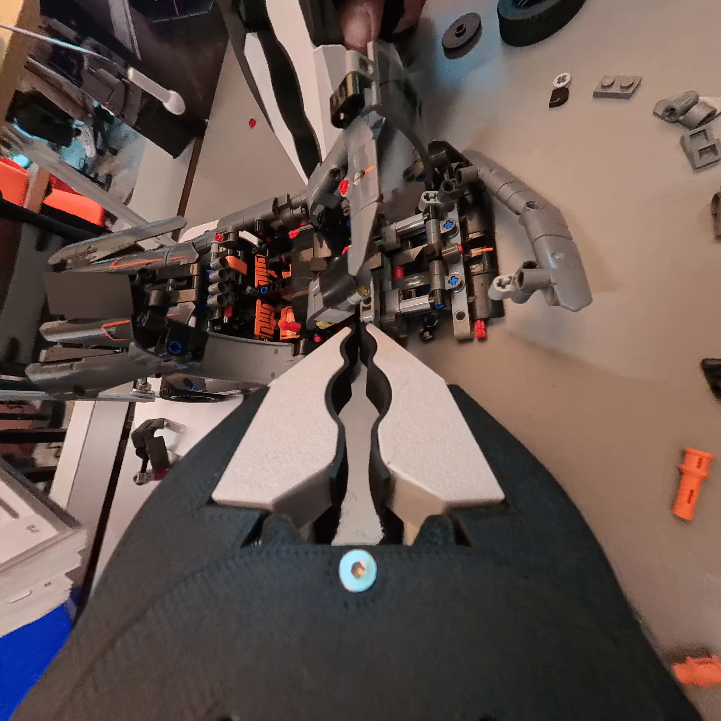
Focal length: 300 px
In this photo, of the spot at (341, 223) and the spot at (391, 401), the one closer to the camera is the spot at (391, 401).
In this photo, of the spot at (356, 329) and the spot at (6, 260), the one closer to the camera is the spot at (356, 329).
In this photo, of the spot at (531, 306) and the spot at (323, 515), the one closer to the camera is the spot at (531, 306).
